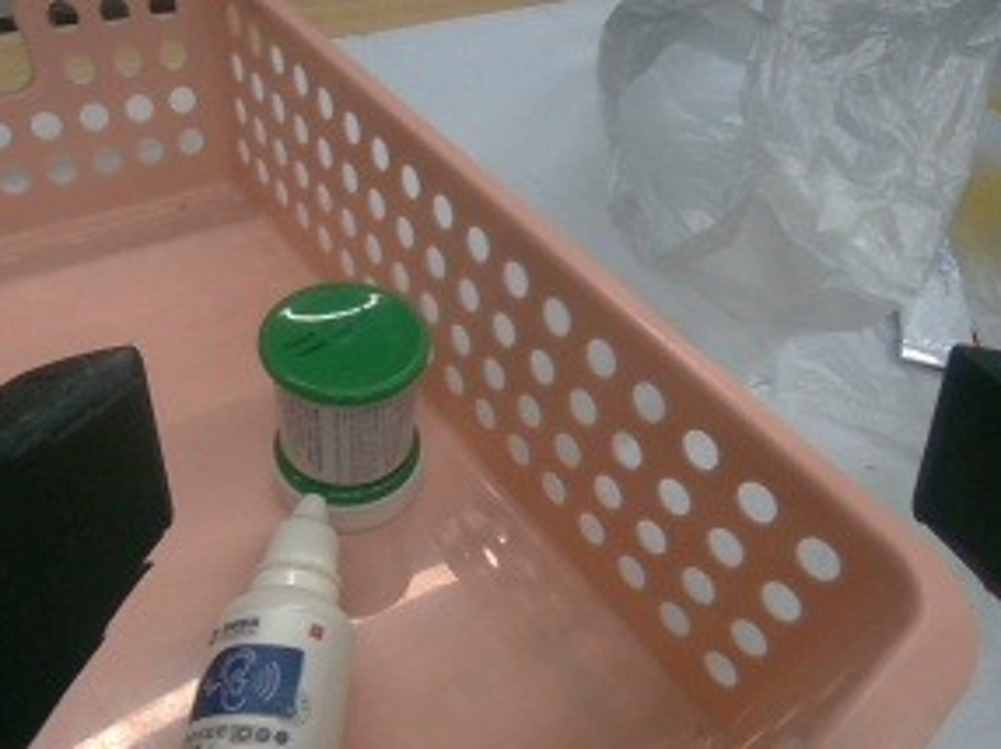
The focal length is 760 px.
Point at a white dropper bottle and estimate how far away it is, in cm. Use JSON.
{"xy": [264, 680], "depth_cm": 14.8}
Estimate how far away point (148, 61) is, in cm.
25.1
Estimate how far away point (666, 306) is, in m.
0.284
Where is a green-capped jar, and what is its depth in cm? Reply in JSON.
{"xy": [344, 407], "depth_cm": 16.8}
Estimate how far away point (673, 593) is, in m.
0.175
